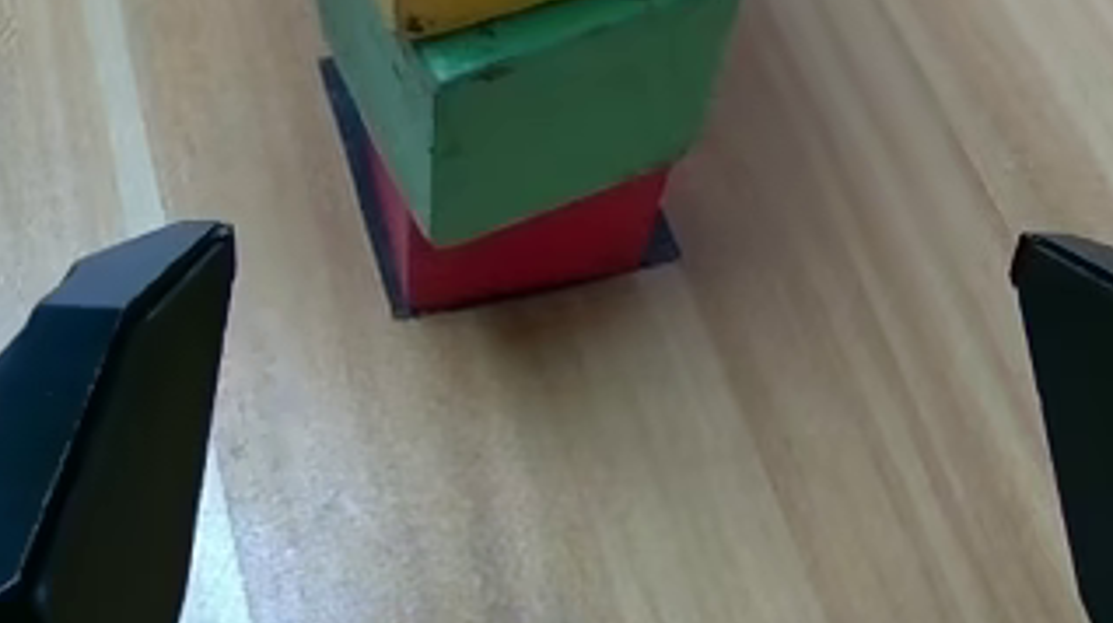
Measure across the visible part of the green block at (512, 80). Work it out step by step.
Real size: about 5.1 cm
Edge pixels: (330, 48), (706, 116)
Apparent size = sqrt((706 - 330)^2 + (116 - 48)^2) = 382 px
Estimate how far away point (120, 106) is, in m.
0.239
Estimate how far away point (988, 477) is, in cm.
21.3
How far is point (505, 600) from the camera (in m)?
0.200
